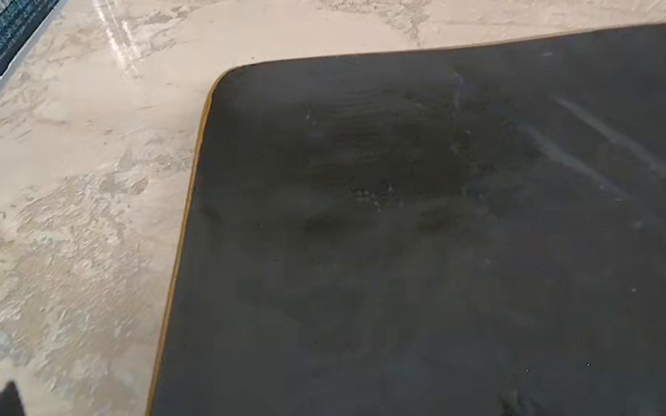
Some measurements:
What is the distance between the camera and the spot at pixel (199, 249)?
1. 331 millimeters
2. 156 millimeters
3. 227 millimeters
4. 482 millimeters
2
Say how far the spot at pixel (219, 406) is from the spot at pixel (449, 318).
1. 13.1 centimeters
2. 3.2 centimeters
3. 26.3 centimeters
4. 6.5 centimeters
4
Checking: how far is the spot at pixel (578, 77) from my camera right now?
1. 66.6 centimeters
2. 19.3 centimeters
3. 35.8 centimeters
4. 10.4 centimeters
2
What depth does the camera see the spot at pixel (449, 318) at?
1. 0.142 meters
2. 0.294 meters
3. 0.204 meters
1
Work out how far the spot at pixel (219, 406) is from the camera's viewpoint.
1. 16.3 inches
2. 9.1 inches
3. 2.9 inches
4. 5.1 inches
4
